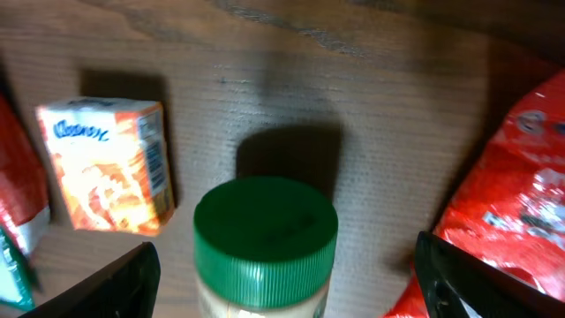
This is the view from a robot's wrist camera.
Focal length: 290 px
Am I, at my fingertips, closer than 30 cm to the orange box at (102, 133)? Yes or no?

yes

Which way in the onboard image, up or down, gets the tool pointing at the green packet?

down

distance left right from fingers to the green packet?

20.9 cm left

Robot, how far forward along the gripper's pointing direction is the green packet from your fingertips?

9.1 cm

